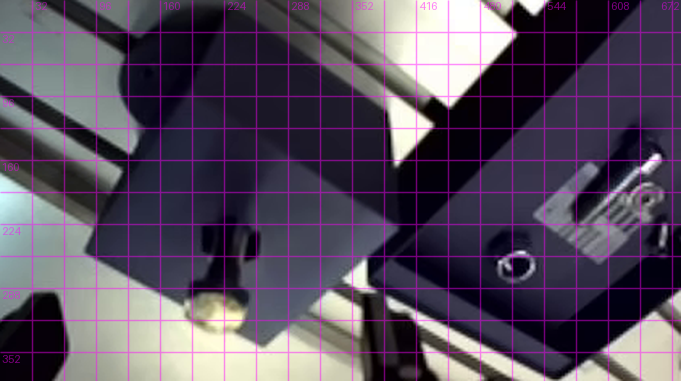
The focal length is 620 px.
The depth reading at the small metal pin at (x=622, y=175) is 236 mm.
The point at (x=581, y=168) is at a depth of 245 mm.
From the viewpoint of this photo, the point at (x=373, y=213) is 183 mm away.
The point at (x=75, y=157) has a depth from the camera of 257 mm.
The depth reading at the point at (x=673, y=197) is 253 mm.
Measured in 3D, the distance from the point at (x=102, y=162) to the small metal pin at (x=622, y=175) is 220 mm.
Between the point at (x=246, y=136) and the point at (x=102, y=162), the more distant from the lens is the point at (x=102, y=162).
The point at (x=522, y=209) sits 258 mm from the camera.
